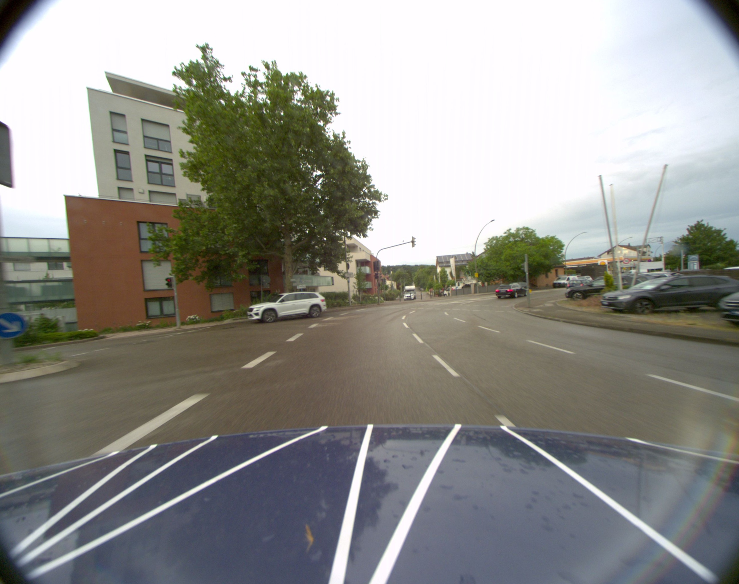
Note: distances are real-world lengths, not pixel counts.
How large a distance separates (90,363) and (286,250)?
632 inches

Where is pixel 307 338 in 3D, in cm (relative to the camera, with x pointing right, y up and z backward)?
(-235, -161, -956)

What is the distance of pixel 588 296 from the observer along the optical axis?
17786 mm

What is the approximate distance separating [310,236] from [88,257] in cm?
1503

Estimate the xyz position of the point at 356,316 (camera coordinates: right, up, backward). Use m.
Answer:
(-0.96, -1.38, -16.88)

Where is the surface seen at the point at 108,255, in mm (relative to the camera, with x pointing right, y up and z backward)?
(-18436, 2763, -18219)

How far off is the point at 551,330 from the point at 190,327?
2005 centimetres

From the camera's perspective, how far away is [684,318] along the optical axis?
32.9 ft

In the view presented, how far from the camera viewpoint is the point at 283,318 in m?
15.0

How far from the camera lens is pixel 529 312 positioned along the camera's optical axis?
602 inches

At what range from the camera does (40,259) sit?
55.9 feet

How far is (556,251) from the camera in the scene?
4137 centimetres

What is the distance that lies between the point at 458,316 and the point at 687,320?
832 cm

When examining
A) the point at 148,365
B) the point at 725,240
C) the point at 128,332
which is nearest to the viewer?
the point at 148,365

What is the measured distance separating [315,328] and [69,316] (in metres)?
19.0

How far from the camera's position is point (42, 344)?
11.8 meters

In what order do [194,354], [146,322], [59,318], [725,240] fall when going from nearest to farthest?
[194,354] → [59,318] → [146,322] → [725,240]

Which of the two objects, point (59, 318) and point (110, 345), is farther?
point (59, 318)

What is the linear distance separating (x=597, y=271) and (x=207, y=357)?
77.3 m

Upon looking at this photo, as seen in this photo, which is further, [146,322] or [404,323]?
[146,322]

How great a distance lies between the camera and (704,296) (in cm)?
1001

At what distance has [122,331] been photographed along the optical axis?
17.2m

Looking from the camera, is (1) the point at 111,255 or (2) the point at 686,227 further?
(2) the point at 686,227
